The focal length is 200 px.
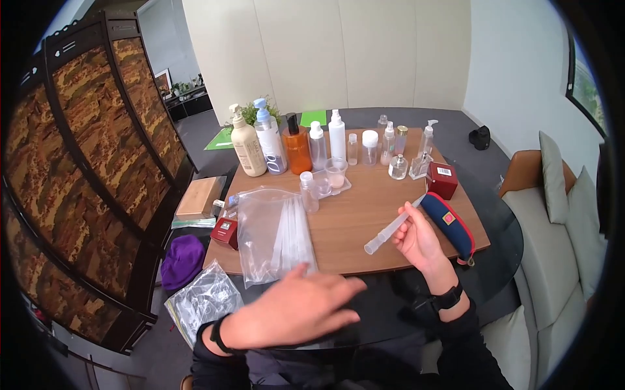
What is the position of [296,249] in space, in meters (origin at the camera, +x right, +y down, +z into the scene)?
(-0.025, 0.132, 0.415)

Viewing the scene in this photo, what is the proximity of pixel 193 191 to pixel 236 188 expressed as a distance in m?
0.151

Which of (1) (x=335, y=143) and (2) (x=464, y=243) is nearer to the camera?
(2) (x=464, y=243)

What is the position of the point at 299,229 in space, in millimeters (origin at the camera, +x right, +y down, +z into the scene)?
(-22, 97, 456)

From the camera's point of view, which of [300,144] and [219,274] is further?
[300,144]

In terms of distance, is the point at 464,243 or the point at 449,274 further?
the point at 464,243

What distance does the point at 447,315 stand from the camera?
24.0cm

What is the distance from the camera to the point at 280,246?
0.420 m

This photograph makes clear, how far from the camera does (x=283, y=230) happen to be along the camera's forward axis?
453mm

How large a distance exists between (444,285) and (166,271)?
0.630 metres

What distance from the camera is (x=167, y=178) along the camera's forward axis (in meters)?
1.260

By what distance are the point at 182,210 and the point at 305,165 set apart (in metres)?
0.412

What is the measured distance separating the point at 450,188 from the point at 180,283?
0.748 meters

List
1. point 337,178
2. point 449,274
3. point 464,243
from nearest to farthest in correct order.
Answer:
point 449,274, point 464,243, point 337,178

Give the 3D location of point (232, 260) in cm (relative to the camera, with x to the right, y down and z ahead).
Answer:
(-18.7, 17.9, 44.5)

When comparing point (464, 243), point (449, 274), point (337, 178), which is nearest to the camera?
point (449, 274)

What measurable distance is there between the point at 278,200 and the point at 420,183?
16.29 inches

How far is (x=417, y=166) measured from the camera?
511 mm

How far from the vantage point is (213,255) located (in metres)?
0.454

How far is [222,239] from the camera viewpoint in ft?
1.391

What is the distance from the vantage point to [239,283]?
1.307ft

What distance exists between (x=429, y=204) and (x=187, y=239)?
0.665 m

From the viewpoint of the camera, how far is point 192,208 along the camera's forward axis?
0.527 meters
